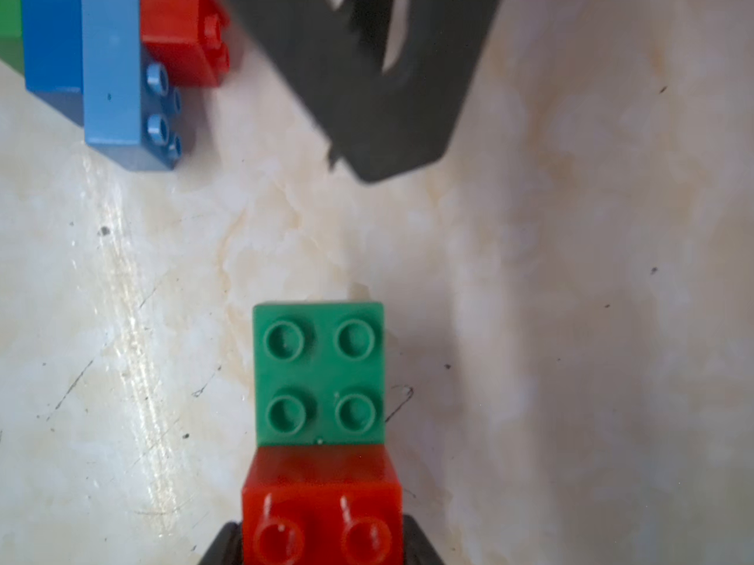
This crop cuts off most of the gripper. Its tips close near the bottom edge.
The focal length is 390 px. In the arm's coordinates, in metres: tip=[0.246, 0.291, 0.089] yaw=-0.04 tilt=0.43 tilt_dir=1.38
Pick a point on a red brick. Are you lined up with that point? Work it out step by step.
Red brick: at (320, 563)
Going straight down, the gripper lands at: (322, 545)
Gap right in the image ~ -0.001 m
Gap up in the image ~ 0.003 m
Image right, in the arm's axes = (cos(yaw), sin(yaw)) = (cos(-0.04), sin(-0.04)) = (0.999, -0.040)
Image up, in the arm's axes = (-sin(yaw), cos(yaw)) = (0.040, 0.999)
Move = gap right * image right + gap up * image up = -0.001 * (0.999, -0.040) + 0.003 * (0.040, 0.999) = (-0.001, 0.003) m
Goal = tip + move = (0.246, 0.291) + (-0.001, 0.003) = (0.245, 0.294) m
Distance to move = sqrt((-0.001)**2 + 0.003**2) = 0.003 m
Lined up (within 0.02 m)? 0.003 < 0.02, so yes
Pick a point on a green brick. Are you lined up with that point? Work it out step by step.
Green brick: at (317, 378)
Going straight down, the gripper lands at: (322, 545)
Gap right in the image ~ 0.000 m
Gap up in the image ~ 0.037 m
Image right, in the arm's axes = (cos(yaw), sin(yaw)) = (cos(-0.04), sin(-0.04)) = (0.999, -0.040)
Image up, in the arm's axes = (-sin(yaw), cos(yaw)) = (0.040, 0.999)
Move = gap right * image right + gap up * image up = 0.000 * (0.999, -0.040) + 0.037 * (0.040, 0.999) = (0.001, 0.037) m
Goal = tip + move = (0.246, 0.291) + (0.001, 0.037) = (0.247, 0.328) m
Distance to move = sqrt(0.001**2 + 0.037**2) = 0.037 m
Lined up (within 0.02 m)? 0.037 >= 0.02, so no
